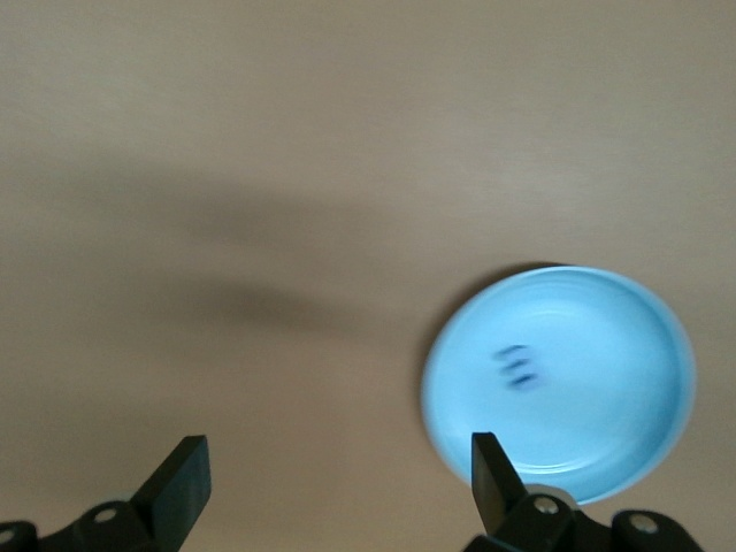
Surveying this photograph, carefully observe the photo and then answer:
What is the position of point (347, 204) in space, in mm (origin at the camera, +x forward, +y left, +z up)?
(331, 17, 55)

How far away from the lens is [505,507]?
112mm

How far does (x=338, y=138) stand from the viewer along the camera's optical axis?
12.66 inches

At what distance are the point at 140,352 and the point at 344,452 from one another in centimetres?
18.7

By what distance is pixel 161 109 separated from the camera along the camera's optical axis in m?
0.32

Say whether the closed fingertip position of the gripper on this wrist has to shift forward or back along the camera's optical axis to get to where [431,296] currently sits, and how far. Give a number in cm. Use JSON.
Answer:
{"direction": "forward", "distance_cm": 18.0}

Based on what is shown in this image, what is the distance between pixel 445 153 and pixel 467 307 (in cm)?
11.3

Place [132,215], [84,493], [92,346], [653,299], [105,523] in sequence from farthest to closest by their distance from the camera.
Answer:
[84,493] → [92,346] → [132,215] → [653,299] → [105,523]

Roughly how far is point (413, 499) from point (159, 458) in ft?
0.73

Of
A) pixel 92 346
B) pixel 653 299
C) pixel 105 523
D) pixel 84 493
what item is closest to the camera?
pixel 105 523

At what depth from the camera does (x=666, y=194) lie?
322 millimetres

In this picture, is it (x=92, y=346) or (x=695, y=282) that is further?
(x=92, y=346)

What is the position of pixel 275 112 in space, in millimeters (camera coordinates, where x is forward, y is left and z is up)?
(319, 69, 119)

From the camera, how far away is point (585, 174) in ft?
1.05

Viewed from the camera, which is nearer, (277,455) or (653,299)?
(653,299)

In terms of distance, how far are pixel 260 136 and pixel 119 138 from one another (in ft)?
0.35

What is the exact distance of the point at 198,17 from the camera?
308 millimetres

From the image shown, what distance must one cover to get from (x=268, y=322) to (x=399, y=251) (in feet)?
0.39

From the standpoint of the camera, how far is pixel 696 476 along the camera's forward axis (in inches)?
14.45

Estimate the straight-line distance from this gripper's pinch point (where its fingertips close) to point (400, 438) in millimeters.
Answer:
221

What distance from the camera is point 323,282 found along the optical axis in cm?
34.4

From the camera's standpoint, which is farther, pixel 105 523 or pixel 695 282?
pixel 695 282

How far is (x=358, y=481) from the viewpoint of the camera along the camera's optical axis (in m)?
0.38

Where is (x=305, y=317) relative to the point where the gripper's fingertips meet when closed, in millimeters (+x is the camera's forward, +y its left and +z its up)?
(187, 41, 28)

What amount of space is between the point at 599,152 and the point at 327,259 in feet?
0.70

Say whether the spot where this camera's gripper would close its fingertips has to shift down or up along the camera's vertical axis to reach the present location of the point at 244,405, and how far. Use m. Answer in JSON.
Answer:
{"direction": "down", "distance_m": 0.046}

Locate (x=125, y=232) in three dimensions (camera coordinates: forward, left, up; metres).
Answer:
(0.341, 0.189, 0.035)
